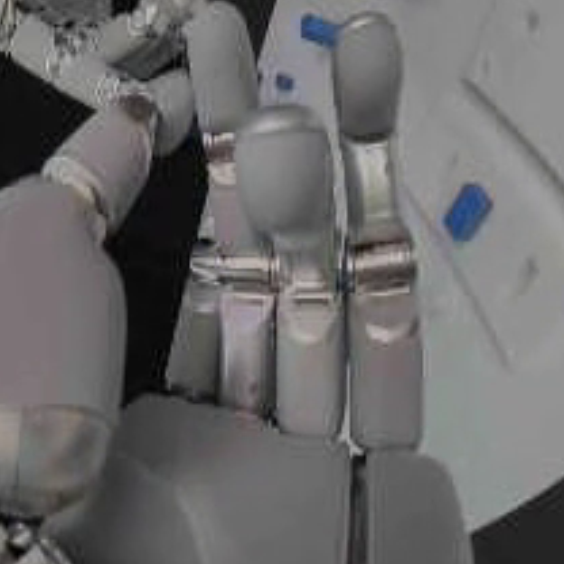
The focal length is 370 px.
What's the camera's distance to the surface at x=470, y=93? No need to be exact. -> It's roughly 20 cm from the lens.
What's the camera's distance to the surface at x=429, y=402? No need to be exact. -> It's roughly 24 cm from the lens.
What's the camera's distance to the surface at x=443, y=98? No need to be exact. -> It's roughly 21 cm from the lens.
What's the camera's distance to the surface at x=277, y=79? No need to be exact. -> It's roughly 33 cm from the lens.
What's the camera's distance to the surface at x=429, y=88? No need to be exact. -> It's roughly 22 cm from the lens.
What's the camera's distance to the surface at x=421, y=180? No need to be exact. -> It's roughly 23 cm from the lens.
